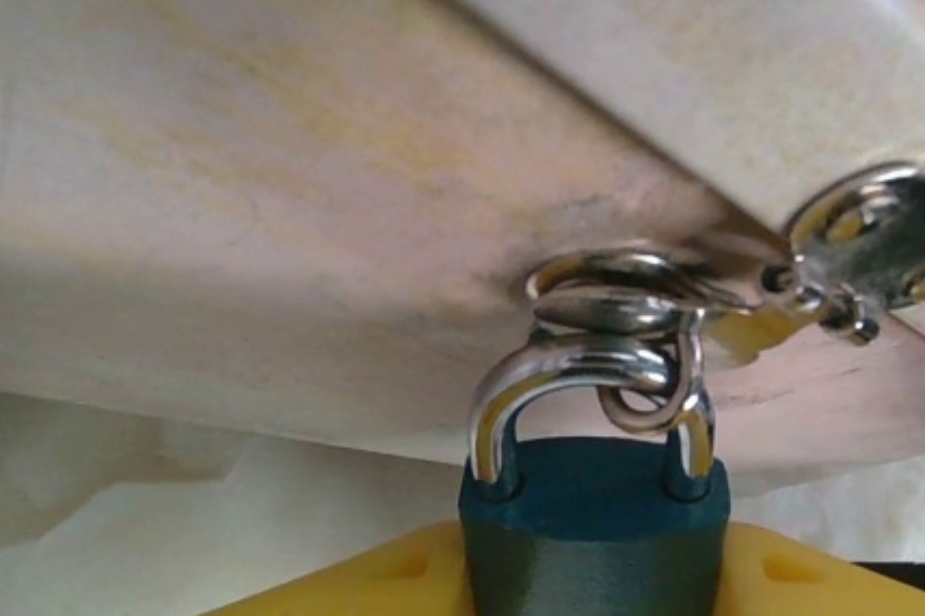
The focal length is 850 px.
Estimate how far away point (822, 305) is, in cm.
6.7
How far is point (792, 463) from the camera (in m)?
0.157
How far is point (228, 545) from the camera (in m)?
0.129
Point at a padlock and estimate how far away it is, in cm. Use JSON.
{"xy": [591, 534], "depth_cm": 7.3}
